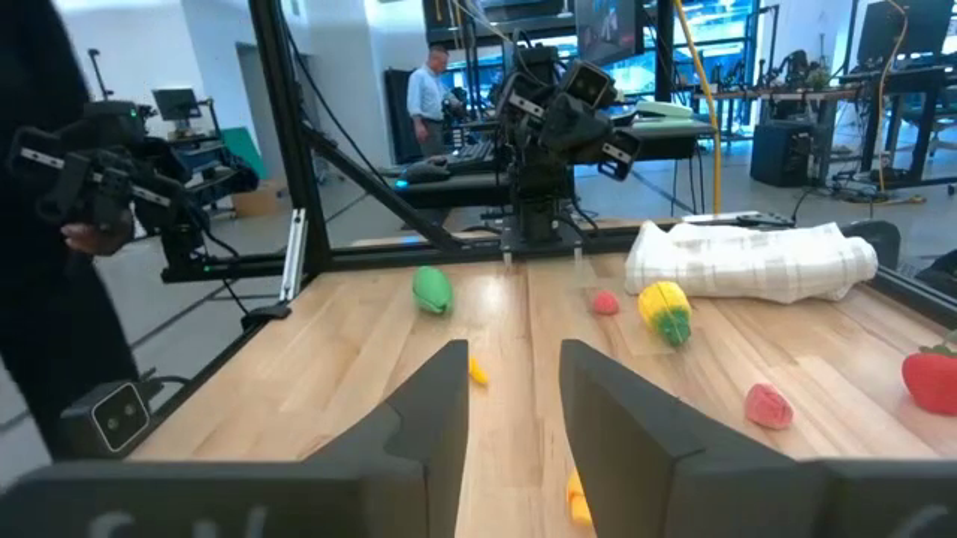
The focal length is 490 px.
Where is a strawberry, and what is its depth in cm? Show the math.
Pixel: (929, 371)
Edge pixels: (929, 347), (929, 411)
Size in pixels = 411 − 347 = 64 px
Real size ≈ 4.6 cm
Distance from the camera = focal length × real size ÷ size in pixels = 490 × 4.6 ÷ 64 = 35.2 cm
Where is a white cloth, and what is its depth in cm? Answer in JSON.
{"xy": [785, 266], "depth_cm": 50.3}
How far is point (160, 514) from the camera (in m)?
0.034
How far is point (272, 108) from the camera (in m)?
0.701
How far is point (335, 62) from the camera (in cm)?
516.6
